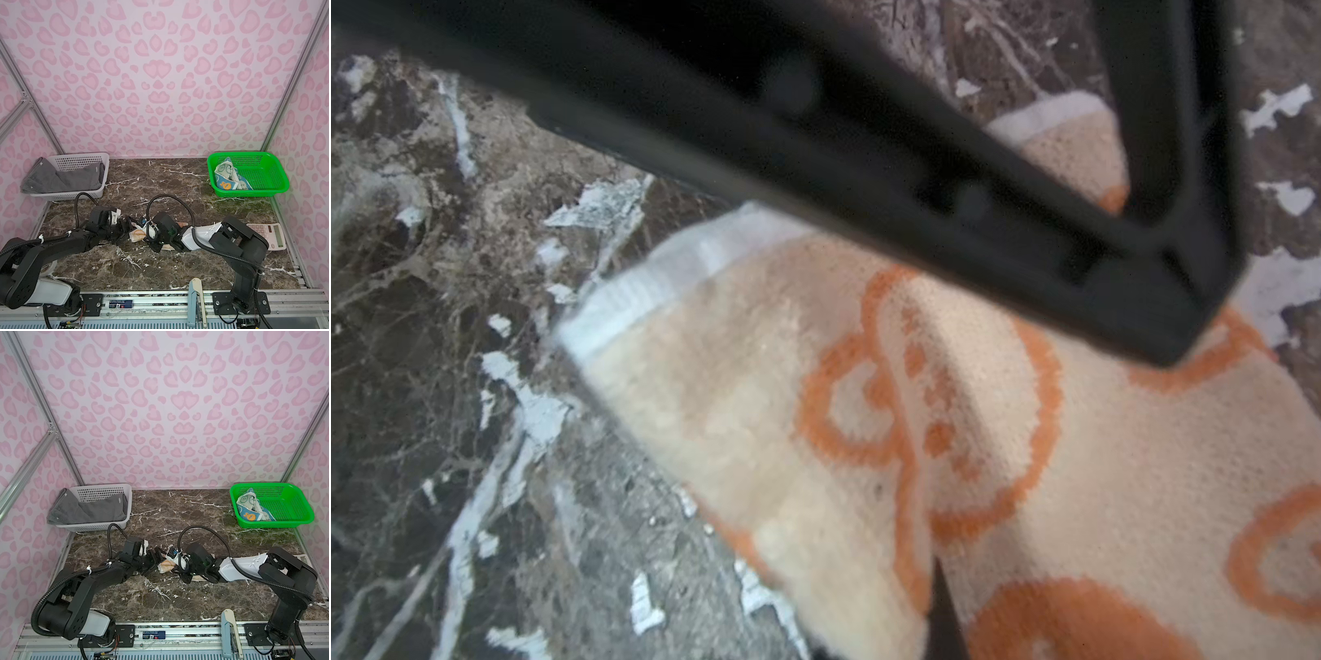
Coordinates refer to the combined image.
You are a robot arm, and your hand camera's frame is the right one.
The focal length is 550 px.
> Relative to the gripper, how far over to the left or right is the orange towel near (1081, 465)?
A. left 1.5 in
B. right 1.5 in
B. right 1.5 in
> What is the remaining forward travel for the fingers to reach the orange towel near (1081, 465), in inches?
0.5 in
